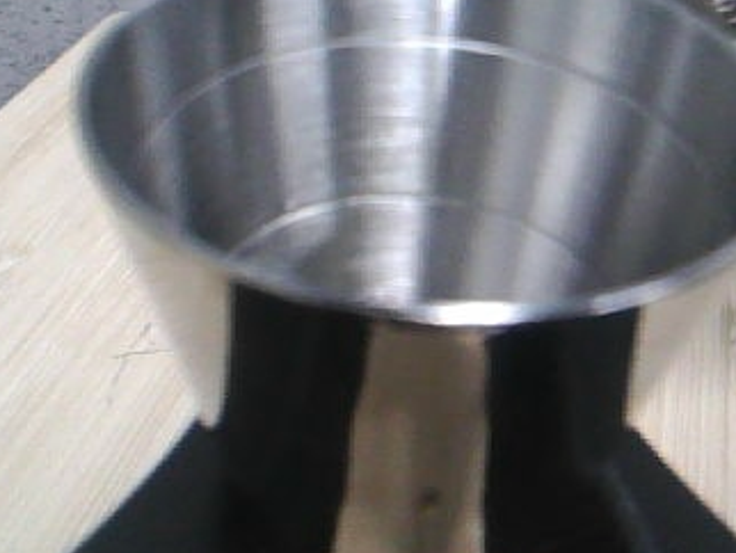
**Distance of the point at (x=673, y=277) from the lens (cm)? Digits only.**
6.6

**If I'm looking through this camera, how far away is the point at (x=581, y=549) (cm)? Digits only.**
9.1

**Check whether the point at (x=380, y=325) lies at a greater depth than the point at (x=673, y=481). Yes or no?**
No

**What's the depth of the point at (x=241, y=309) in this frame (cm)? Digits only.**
6.5

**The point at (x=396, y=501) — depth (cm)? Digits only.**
7.8

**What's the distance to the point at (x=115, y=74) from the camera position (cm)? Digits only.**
7.7

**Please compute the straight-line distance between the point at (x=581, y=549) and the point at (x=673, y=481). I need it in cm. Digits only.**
0.9

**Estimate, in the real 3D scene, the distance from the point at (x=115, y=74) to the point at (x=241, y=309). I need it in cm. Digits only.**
2.2

